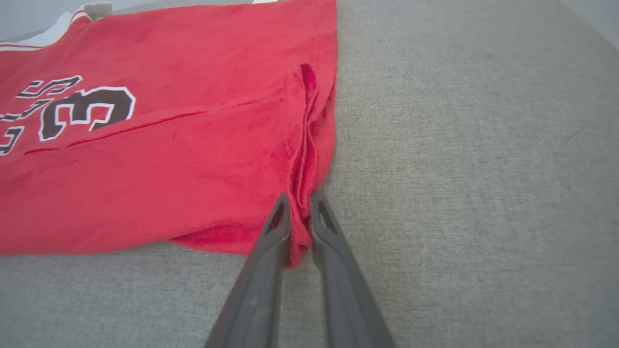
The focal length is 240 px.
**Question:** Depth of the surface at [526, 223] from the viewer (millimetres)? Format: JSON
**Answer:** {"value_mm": 105}

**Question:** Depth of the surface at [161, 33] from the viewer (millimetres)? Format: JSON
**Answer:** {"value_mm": 205}

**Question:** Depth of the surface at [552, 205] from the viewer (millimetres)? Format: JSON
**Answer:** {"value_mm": 107}

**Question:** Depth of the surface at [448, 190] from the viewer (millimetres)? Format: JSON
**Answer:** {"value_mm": 118}

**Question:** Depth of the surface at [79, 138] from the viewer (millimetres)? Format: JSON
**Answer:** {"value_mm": 155}

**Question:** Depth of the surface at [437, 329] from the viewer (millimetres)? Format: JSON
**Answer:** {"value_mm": 94}

